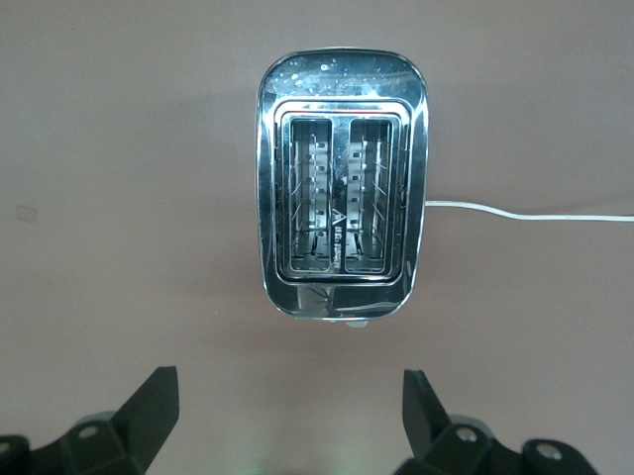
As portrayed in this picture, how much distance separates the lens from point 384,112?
326 mm

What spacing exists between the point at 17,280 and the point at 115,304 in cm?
15.1

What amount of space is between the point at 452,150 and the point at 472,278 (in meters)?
0.19

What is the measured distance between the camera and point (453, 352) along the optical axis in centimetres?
59.0

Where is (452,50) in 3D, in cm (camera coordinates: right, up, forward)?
(16.8, 23.9, 48.3)

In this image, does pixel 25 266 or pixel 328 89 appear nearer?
pixel 328 89

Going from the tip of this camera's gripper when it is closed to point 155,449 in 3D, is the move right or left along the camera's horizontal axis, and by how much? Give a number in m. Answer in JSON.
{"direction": "left", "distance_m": 0.046}

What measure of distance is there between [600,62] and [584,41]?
0.04m

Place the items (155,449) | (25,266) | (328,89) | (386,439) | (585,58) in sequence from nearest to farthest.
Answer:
1. (155,449)
2. (328,89)
3. (585,58)
4. (25,266)
5. (386,439)

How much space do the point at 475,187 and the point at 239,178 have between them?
32.6 centimetres

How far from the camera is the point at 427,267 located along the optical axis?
21.88 inches

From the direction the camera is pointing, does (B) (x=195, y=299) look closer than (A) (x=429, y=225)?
No

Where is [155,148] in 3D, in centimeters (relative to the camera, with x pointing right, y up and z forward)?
(-22.5, 12.3, 52.1)

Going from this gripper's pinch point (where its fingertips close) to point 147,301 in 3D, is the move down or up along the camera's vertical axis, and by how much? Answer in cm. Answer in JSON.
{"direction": "down", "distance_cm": 3.5}

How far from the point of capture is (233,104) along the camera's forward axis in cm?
50.4

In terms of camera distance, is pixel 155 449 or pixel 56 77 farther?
pixel 56 77

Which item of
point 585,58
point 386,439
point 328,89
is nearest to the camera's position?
point 328,89

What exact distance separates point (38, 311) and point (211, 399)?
30.1 cm

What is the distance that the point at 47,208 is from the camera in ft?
1.79

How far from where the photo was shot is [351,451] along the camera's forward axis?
0.64 meters

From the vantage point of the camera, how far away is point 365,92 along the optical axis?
32.2 cm

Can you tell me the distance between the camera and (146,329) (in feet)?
1.94

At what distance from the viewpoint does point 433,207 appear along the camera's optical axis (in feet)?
1.75

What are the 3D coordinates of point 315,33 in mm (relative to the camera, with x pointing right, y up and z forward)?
(-5, 260, 481)

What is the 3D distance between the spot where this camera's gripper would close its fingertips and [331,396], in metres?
0.49

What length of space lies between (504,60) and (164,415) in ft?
1.76

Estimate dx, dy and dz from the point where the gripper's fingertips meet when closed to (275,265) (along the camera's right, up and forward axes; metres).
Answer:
(-0.031, 0.034, 0.203)
